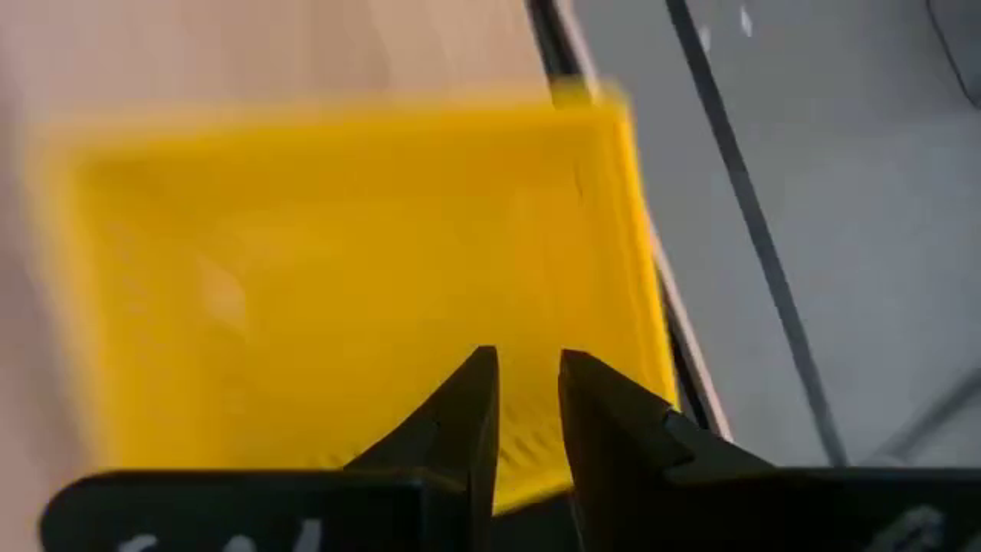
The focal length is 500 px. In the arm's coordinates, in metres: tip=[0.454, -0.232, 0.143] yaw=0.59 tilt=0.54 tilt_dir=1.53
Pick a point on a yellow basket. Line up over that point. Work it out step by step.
Yellow basket: pixel (295, 255)
Where the gripper would land: (436, 340)
Gap right in the image ≈ -0.054 m
Gap up in the image ≈ 0.033 m
Image right, in the arm's axes = (cos(yaw), sin(yaw)) = (cos(0.59), sin(0.59)) = (0.831, 0.556)
Image up, in the arm's axes = (-sin(yaw), cos(yaw)) = (-0.556, 0.831)
Move = gap right × image right + gap up × image up = -0.054 × (0.831, 0.556) + 0.033 × (-0.556, 0.831) = (-0.063, -0.003) m
Goal = tip + move = (0.454, -0.232) + (-0.063, -0.003) = (0.391, -0.235) m
Length of the move = √((-0.063)² + (-0.003)²) = 0.063 m
Lined up before moving (within 0.02 m)? 0.063 ≥ 0.02, so no
